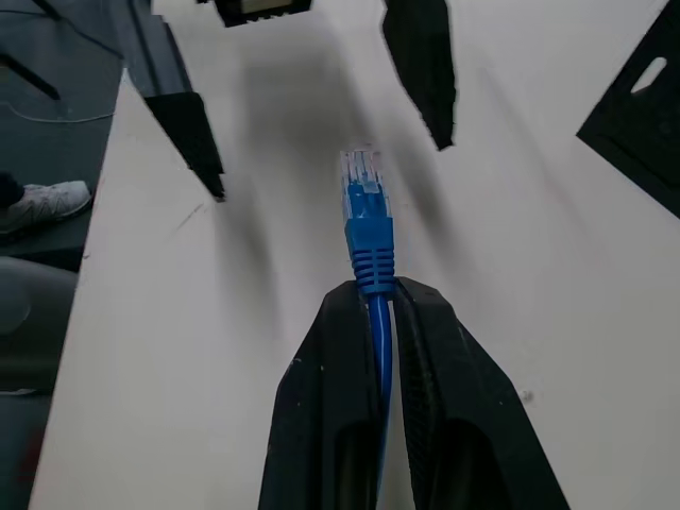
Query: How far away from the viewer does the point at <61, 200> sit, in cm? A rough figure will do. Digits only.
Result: 103
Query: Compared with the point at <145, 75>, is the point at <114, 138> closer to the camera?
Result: No.
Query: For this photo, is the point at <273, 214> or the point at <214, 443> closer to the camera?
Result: point at <214, 443>
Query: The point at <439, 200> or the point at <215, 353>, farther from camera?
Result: point at <439, 200>
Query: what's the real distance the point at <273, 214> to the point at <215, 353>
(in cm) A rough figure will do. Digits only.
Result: 7
